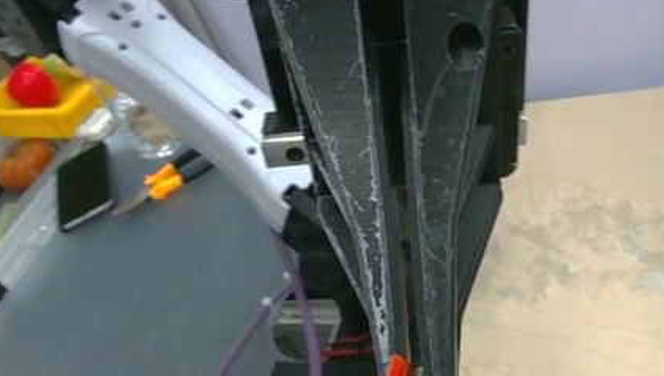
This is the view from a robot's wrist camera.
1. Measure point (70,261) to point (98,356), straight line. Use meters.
Approx. 0.172 meters
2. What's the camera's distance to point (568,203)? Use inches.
Approx. 22.2 inches
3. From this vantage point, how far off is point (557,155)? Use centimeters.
Approx. 61.2 centimeters
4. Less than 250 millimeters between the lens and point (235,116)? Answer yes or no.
No
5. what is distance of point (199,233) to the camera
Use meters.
Approx. 0.717 meters
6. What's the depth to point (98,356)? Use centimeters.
Approx. 63.7 centimeters
